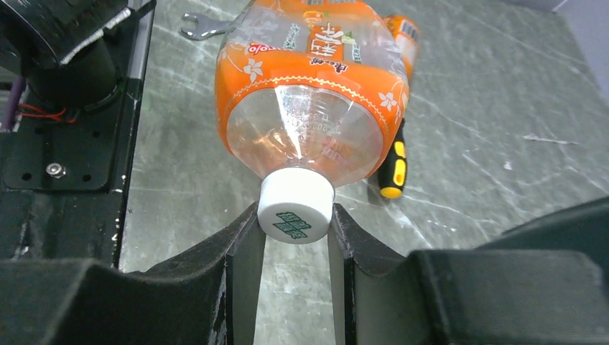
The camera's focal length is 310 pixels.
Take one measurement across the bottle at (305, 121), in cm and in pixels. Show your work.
Actual size ≈ 9.3 cm
Endpoints: (217, 121), (399, 121)
Size in the image = 399 − 217 = 182 px
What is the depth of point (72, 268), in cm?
3.3
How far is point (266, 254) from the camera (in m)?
0.276
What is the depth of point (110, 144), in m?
0.267
